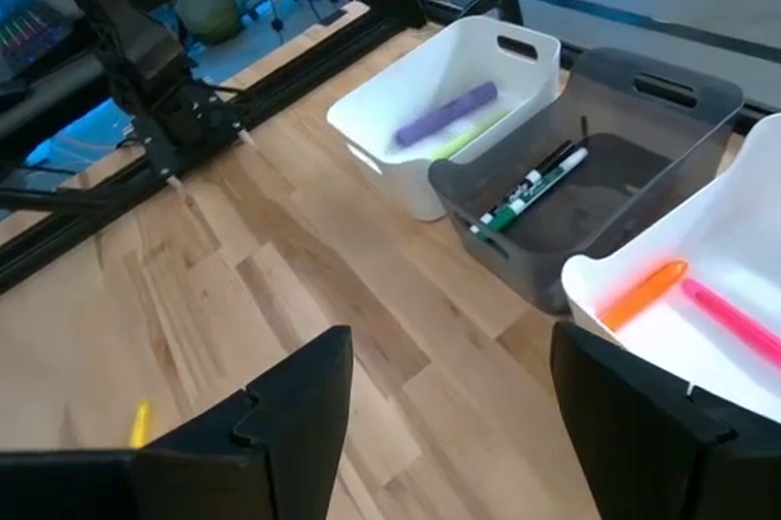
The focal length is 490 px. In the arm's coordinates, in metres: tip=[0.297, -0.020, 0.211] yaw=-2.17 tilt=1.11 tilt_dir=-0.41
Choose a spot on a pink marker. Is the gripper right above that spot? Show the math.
Pink marker: at (749, 334)
Going straight down, the gripper lands: below the picture
Error right in the picture: about 0.127 m
Error up in the picture: about 0.103 m
Picture right, in the arm's axes = (cos(yaw), sin(yaw)) = (cos(-2.17), sin(-2.17)) = (-0.564, -0.826)
Picture up, in the arm's axes = (-sin(yaw), cos(yaw)) = (0.826, -0.564)
Move = error right * picture right + error up * picture up = 0.127 * (-0.564, -0.826) + 0.103 * (0.826, -0.564) = (0.013, -0.163) m
Goal = tip + move = (0.297, -0.020) + (0.013, -0.163) = (0.310, -0.183) m
Distance to move = sqrt(0.013^2 + (-0.163)^2) = 0.164 m
Lined up (within 0.02 m)? 0.164 >= 0.02, so no
